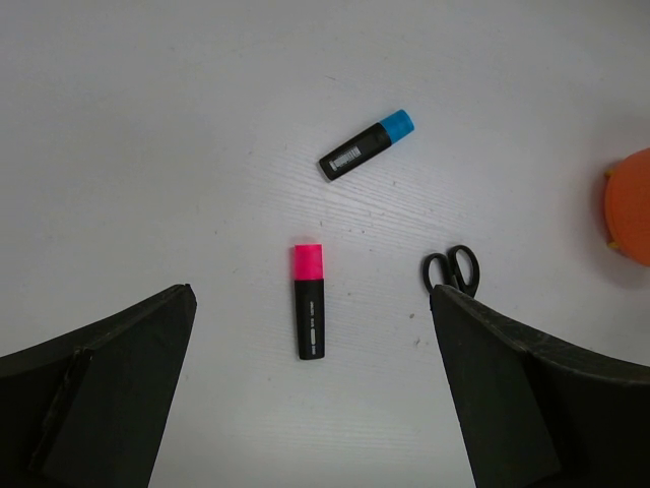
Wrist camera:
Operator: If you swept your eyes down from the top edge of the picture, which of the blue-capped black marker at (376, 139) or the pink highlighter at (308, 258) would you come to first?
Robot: the blue-capped black marker
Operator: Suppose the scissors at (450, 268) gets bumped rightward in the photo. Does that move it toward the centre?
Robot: no
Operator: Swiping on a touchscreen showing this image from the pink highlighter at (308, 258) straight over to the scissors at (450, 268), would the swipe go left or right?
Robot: right
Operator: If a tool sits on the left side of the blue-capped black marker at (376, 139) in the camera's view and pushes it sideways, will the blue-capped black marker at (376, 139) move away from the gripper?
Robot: yes
